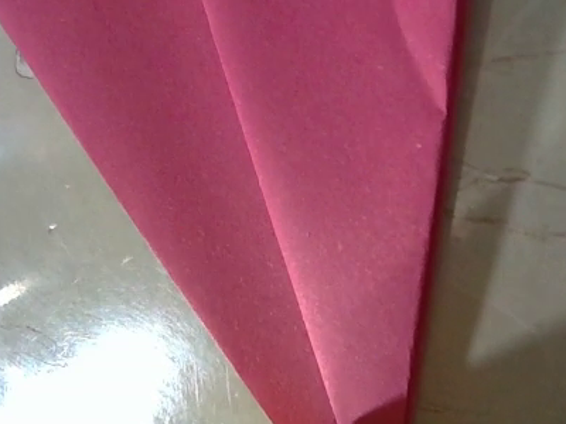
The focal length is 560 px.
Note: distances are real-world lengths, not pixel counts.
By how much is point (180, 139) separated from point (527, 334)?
5.8 cm

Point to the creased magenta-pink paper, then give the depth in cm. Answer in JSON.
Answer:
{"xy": [304, 133], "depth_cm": 7.4}

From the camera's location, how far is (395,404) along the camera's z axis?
3.08 inches

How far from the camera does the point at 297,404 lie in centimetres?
9.1

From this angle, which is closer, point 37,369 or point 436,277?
point 436,277

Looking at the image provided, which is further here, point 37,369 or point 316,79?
point 37,369

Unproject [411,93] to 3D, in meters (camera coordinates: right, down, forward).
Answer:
(0.015, -0.013, 0.064)

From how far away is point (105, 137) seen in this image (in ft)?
0.331

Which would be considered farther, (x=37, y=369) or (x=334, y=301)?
(x=37, y=369)

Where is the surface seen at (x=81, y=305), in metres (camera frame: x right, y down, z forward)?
(-0.045, 0.021, 0.127)

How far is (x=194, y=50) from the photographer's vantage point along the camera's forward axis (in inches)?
3.24

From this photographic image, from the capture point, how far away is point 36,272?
5.28 inches

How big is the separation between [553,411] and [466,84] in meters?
0.042

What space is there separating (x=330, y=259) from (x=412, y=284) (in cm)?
1.3

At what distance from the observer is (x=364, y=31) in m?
0.065

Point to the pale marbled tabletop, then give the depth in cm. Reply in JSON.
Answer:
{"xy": [92, 373], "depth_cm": 13.4}

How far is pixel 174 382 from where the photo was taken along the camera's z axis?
114 mm

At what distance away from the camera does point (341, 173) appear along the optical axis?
0.072 meters
